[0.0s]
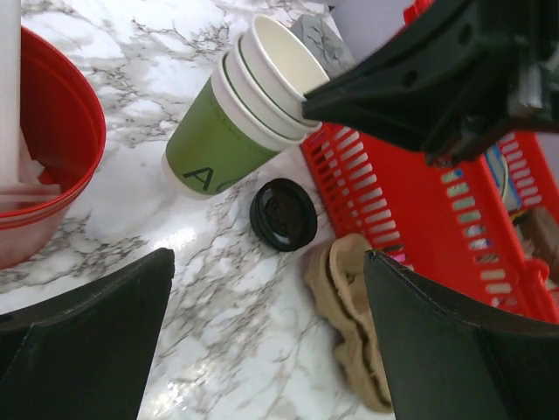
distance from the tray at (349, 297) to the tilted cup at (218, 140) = 23 cm
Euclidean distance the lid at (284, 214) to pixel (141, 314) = 33 cm
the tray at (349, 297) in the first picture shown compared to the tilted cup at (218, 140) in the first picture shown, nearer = The tilted cup
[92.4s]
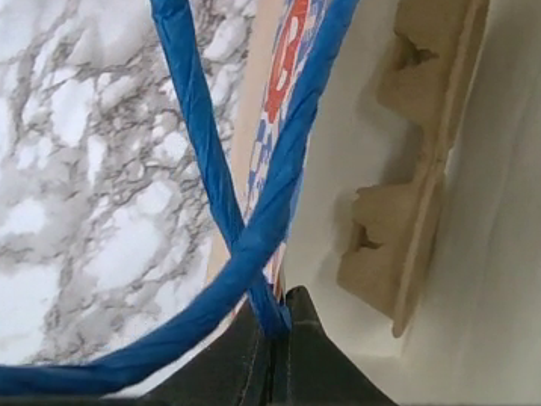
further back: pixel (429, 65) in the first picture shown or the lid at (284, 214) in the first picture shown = The lid at (284, 214) in the first picture shown
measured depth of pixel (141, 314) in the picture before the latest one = 12 cm
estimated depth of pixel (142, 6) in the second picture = 47 cm
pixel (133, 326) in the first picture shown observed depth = 11 cm
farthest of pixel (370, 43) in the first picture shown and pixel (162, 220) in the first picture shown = Pixel (370, 43) in the first picture shown
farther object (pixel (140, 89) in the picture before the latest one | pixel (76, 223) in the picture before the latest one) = Pixel (140, 89) in the picture before the latest one
